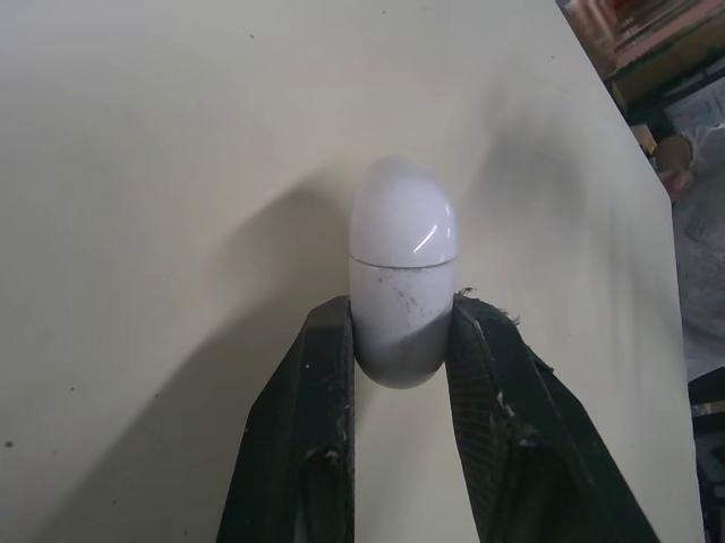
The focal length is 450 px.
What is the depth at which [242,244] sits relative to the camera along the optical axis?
0.111m

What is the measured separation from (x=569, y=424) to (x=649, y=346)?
0.290 meters

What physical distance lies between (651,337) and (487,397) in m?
0.305

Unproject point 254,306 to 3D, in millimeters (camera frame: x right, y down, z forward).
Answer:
(-26, 8, 107)

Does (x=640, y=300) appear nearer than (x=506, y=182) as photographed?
No

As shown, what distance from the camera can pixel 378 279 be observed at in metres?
0.079

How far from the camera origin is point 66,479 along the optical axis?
75mm

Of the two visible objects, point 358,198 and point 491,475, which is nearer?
point 491,475

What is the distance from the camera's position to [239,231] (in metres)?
0.112

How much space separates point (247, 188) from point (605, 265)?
25.5 centimetres

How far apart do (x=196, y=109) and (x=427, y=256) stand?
0.258ft

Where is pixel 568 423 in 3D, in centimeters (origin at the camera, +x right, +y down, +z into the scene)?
(2.9, 2.1, 6.2)

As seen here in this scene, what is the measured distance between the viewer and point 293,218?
0.125 m

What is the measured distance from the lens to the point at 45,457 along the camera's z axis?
2.92 inches

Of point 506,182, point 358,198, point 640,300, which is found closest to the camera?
point 358,198

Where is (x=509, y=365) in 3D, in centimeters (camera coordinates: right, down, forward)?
(2.2, 1.4, 6.8)

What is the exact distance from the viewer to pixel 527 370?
0.222 ft

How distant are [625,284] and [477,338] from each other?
283 mm

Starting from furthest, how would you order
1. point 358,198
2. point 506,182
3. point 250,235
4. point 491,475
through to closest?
point 506,182 → point 250,235 → point 358,198 → point 491,475

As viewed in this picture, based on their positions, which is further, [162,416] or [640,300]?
[640,300]

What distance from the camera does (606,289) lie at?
0.276m

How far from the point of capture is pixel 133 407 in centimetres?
8.3

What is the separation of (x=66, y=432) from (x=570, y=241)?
0.263 metres
